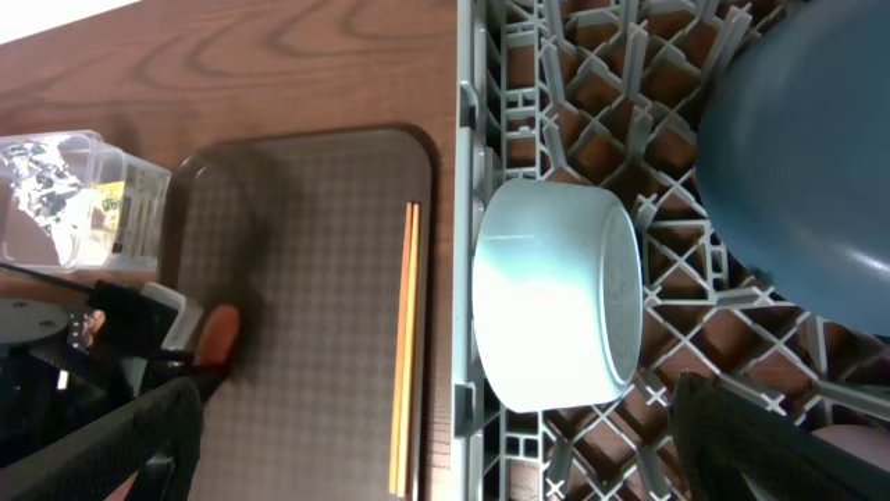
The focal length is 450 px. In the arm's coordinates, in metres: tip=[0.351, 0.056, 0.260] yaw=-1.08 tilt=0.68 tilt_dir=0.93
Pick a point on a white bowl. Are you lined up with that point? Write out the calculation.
White bowl: pixel (558, 283)
Spot straight below the gripper: (519, 372)
Error right in the image ≈ 0.018 m
Error up in the image ≈ 0.036 m
Image right, in the arm's axes = (cos(yaw), sin(yaw)) = (cos(-1.08), sin(-1.08)) = (0.471, -0.882)
Image up, in the arm's axes = (-sin(yaw), cos(yaw)) = (0.882, 0.471)
Move = error right × image right + error up × image up = 0.018 × (0.471, -0.882) + 0.036 × (0.882, 0.471) = (0.040, 0.001) m
New position = tip + move = (0.351, 0.056) + (0.040, 0.001) = (0.391, 0.057) m
Length of the move = √(0.040² + 0.001²) = 0.040 m
Lined up (within 0.02 m)? 0.040 ≥ 0.02, so no
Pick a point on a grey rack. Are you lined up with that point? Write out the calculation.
Grey rack: pixel (588, 71)
Spot straight below the gripper: (519, 372)
Error right in the image ≈ 0.036 m
Error up in the image ≈ 0.218 m
Image right, in the arm's axes = (cos(yaw), sin(yaw)) = (cos(-1.08), sin(-1.08)) = (0.471, -0.882)
Image up, in the arm's axes = (-sin(yaw), cos(yaw)) = (0.882, 0.471)
Move = error right × image right + error up × image up = 0.036 × (0.471, -0.882) + 0.218 × (0.882, 0.471) = (0.209, 0.071) m
New position = tip + move = (0.351, 0.056) + (0.209, 0.071) = (0.560, 0.127) m
Length of the move = √(0.209² + 0.071²) = 0.221 m
Lined up (within 0.02 m)? 0.221 ≥ 0.02, so no
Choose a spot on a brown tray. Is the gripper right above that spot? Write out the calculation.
Brown tray: pixel (285, 220)
Spot straight below the gripper: (519, 372)
Error right in the image ≈ -0.249 m
Error up in the image ≈ 0.121 m
Image right, in the arm's axes = (cos(yaw), sin(yaw)) = (cos(-1.08), sin(-1.08)) = (0.471, -0.882)
Image up, in the arm's axes = (-sin(yaw), cos(yaw)) = (0.882, 0.471)
Move = error right × image right + error up × image up = -0.249 × (0.471, -0.882) + 0.121 × (0.882, 0.471) = (-0.011, 0.277) m
New position = tip + move = (0.351, 0.056) + (-0.011, 0.277) = (0.340, 0.333) m
Length of the move = √((-0.011)² + 0.277²) = 0.277 m
Lined up (within 0.02 m)? 0.277 ≥ 0.02, so no
